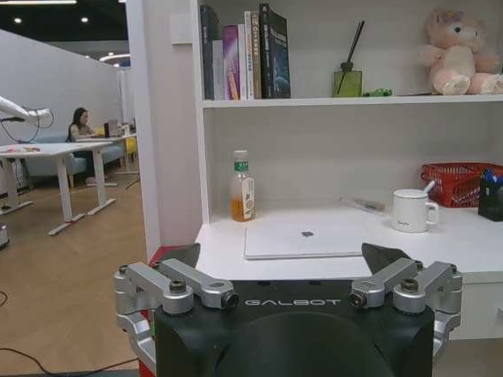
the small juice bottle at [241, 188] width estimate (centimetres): 6.5
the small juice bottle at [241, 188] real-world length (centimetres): 20.2
